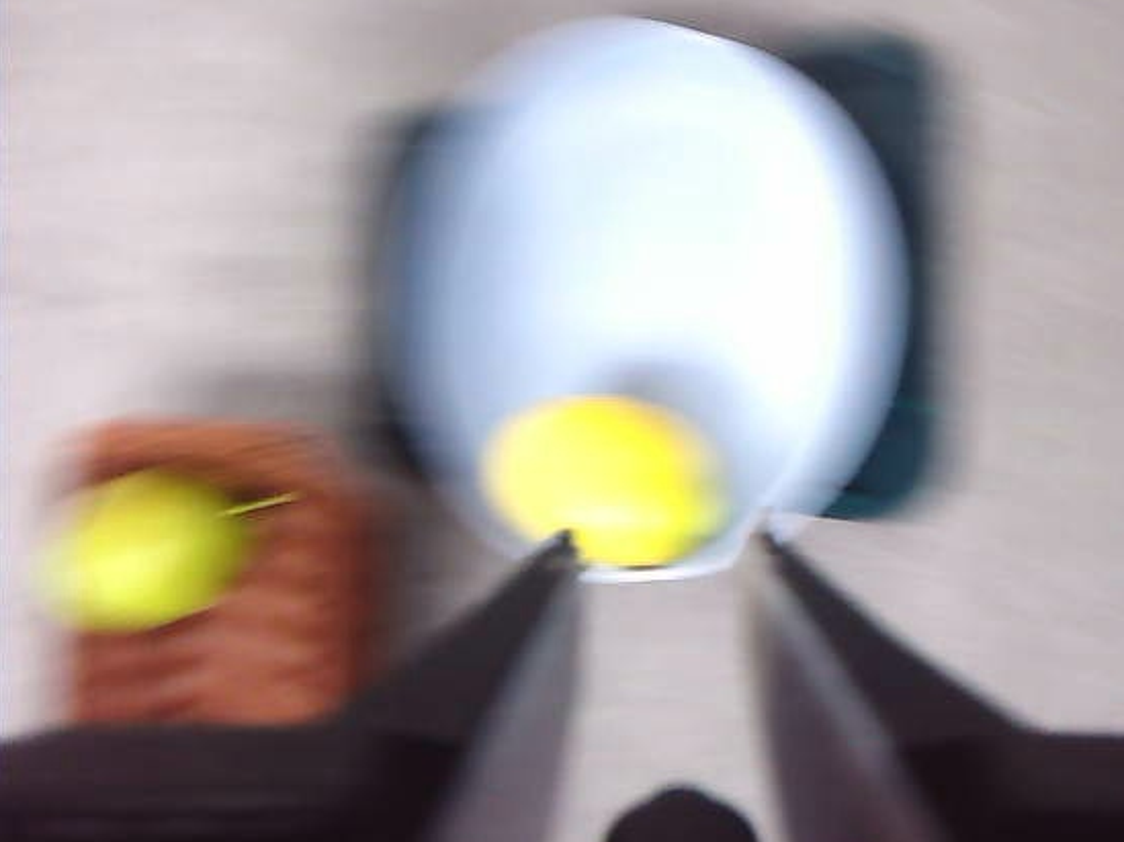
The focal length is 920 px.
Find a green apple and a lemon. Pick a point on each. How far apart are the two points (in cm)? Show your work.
Green apple: at (140, 548), depth ≈ 40.9 cm
Lemon: at (600, 478), depth ≈ 29.8 cm
Offset across the image ≈ 21.5 cm
Depth offset = 40.9 - 29.8 = 11.1 cm
Straight-line distance = sqrt(offset across the image^2 + depth offset^2) = sqrt(21.5^2 + 11.1^2) = 24.2 cm
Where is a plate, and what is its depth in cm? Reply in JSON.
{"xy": [672, 191], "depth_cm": 34.7}
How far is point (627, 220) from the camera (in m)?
0.359
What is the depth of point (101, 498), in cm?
42.0
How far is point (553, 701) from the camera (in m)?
0.104
